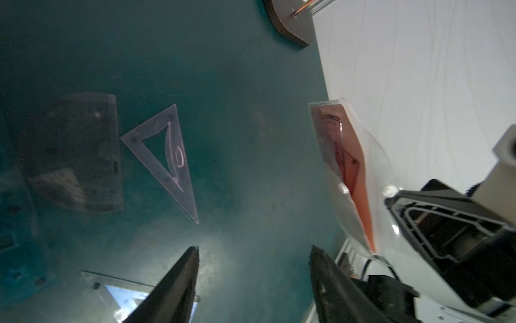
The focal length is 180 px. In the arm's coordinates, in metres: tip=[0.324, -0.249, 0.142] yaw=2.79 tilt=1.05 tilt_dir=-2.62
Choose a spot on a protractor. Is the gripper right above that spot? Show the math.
Protractor: at (78, 151)
Spot straight below the gripper: (160, 236)
Offset right in the image ≈ -0.071 m
Offset up in the image ≈ 0.066 m
Image right, in the arm's axes = (cos(yaw), sin(yaw)) = (cos(2.79), sin(2.79)) = (-0.939, 0.344)
Image up, in the arm's axes = (-sin(yaw), cos(yaw)) = (-0.344, -0.939)
Move = offset right * image right + offset up * image up = -0.071 * (-0.939, 0.344) + 0.066 * (-0.344, -0.939) = (0.044, -0.086) m
New position = tip + move = (0.324, -0.249) + (0.044, -0.086) = (0.368, -0.335) m
Distance to move = sqrt(0.044^2 + (-0.086)^2) = 0.097 m
Lined up (within 0.02 m)? 0.097 >= 0.02, so no
